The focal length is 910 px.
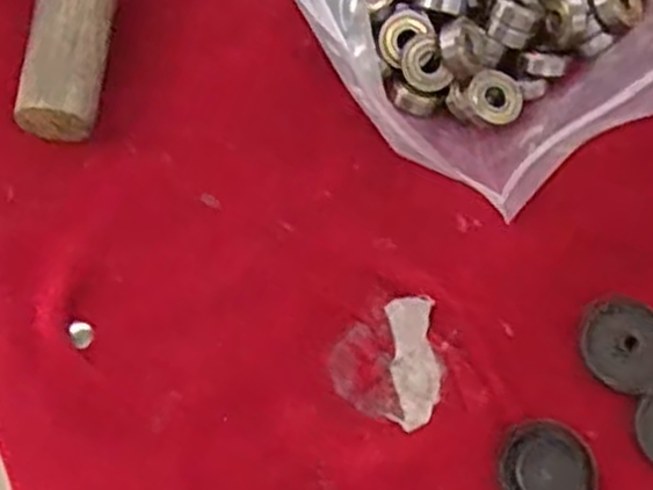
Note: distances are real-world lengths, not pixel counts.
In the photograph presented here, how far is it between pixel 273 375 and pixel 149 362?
0.044 meters

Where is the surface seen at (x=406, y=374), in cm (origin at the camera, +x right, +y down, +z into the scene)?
(2.9, 4.6, 32.5)

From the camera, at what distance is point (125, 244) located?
33.8 cm

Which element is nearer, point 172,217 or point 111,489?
point 111,489

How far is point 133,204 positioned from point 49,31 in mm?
69

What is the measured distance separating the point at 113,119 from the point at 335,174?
0.293 feet

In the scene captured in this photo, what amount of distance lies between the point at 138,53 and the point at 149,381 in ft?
0.433

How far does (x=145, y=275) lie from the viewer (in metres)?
0.335

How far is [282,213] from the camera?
34.3 centimetres

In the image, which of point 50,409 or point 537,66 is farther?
point 537,66

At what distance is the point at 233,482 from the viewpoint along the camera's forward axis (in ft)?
1.030

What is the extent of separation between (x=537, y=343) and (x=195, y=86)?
0.165m

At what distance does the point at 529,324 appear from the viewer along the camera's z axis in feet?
1.080

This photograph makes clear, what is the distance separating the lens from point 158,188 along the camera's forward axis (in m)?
0.346

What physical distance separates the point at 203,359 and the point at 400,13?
0.149 meters

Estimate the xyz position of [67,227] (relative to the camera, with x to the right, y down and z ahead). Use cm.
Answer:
(-9.6, -0.7, 33.6)

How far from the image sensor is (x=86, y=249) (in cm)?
33.5

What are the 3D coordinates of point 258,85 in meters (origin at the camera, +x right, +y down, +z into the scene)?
(-0.027, -0.063, 0.359)

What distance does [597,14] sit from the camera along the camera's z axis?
339 mm

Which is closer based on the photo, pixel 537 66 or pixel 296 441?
pixel 296 441

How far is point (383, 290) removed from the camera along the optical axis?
33.4 cm
